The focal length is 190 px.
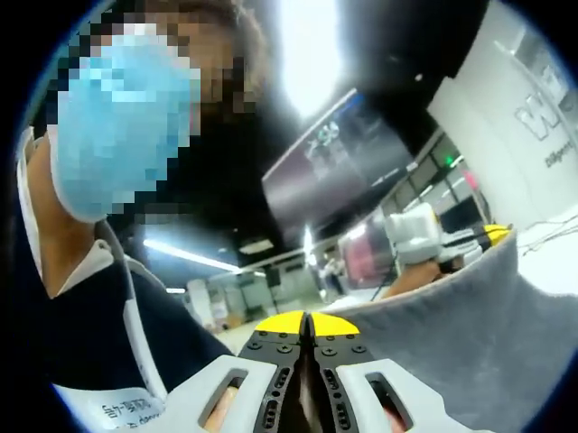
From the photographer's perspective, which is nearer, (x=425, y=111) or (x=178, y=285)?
(x=425, y=111)

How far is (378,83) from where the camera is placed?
1.822m

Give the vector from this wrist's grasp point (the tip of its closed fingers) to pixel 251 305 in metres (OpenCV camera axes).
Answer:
(-1.360, 2.132, 4.629)

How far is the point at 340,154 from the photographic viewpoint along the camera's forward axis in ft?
1.950

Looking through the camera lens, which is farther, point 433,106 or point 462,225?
point 462,225

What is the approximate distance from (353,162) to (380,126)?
14.7 cm

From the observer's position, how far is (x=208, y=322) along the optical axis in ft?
14.180

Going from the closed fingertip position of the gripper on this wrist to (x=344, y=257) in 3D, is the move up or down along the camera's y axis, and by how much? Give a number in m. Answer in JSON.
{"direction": "down", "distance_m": 0.081}

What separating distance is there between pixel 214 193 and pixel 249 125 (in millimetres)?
1265

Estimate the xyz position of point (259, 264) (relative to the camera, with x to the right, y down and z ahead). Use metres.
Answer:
(-1.165, 1.119, 5.205)

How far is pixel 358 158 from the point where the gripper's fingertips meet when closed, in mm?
523

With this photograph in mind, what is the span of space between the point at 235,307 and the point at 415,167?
531.0 cm

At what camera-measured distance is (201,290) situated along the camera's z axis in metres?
4.601

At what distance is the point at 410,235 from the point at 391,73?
8.571 ft

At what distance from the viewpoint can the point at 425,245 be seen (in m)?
0.227

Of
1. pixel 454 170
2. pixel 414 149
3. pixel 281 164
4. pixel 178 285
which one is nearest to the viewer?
pixel 281 164

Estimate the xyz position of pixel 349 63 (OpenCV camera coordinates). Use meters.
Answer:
(0.547, -1.819, 1.530)

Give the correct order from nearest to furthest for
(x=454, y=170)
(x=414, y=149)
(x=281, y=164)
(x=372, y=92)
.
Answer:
(x=281, y=164)
(x=372, y=92)
(x=454, y=170)
(x=414, y=149)

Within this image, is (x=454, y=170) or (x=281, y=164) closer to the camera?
(x=281, y=164)

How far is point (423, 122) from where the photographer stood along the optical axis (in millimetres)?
2527

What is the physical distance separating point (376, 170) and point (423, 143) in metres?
3.745

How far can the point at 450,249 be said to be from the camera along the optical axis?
0.217 meters

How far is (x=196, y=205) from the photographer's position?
277.1 centimetres

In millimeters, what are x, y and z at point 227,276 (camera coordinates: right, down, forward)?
(-2092, 1459, 4991)

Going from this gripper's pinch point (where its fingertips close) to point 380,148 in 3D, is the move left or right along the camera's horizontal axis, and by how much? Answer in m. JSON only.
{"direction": "right", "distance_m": 0.220}

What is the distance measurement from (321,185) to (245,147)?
1957 mm

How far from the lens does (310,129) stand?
66.5 centimetres
